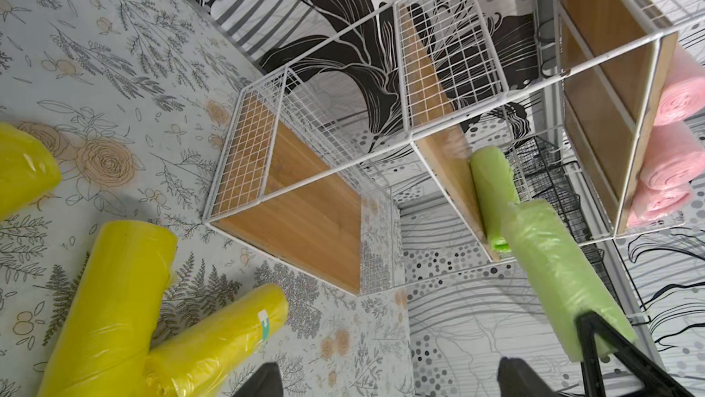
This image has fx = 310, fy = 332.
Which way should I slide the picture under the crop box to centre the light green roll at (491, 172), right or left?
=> Left.
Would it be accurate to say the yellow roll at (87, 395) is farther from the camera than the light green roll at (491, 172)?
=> No.
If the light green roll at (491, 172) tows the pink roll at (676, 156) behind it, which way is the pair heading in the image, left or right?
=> Left.
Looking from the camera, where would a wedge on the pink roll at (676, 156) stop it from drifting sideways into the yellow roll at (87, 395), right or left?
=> Left.
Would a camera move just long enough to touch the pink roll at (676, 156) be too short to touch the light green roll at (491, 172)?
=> Yes.
